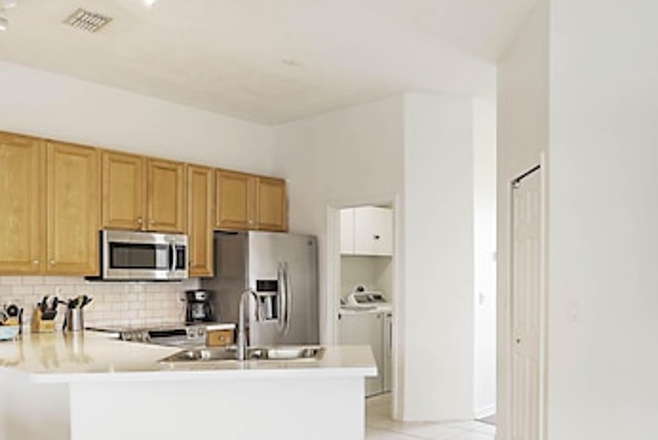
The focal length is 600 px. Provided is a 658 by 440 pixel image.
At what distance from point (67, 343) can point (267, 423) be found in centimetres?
184

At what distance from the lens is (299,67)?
200 inches

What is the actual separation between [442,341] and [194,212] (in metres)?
2.62

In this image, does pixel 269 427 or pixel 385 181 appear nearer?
pixel 269 427

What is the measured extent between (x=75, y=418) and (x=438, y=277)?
10.6 feet

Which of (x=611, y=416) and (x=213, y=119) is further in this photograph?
(x=213, y=119)

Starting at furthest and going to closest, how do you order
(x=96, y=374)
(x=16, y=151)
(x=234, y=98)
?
(x=234, y=98), (x=16, y=151), (x=96, y=374)

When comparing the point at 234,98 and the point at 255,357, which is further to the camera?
the point at 234,98

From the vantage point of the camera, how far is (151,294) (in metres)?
5.98

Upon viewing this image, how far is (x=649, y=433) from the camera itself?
2.83 meters

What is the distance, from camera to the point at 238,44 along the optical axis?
15.4 ft

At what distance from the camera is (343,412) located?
2.96 meters

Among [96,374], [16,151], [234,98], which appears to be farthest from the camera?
[234,98]

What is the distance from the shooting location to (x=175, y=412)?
2970 mm

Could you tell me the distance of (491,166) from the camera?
583cm

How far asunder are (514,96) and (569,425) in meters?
2.30

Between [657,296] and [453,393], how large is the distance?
2721mm

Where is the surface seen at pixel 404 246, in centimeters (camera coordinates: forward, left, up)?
(535, -68, -24)

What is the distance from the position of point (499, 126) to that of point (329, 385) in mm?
2613

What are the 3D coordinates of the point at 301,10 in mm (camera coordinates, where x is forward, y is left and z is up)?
(4062, 143, 1305)

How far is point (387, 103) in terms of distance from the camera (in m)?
5.73

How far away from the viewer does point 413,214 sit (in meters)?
5.40

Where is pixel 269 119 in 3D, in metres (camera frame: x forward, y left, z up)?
(6.65, 0.58, 1.03)
